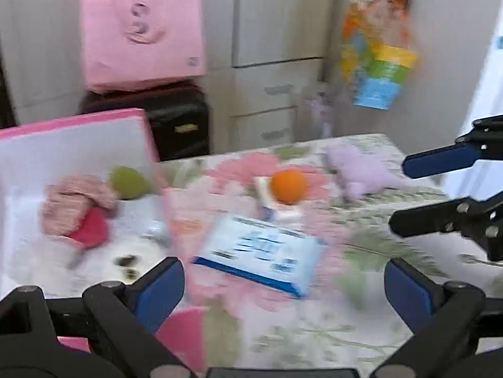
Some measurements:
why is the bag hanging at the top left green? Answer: It isn't green, the bag at the top left is pink.
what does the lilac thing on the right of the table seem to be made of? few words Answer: Soft plush fabric
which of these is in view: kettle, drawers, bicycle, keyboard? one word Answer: Drawers
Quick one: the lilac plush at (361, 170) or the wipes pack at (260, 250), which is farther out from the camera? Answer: lilac plush
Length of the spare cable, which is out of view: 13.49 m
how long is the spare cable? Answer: The spare cable is 13.49 m long.
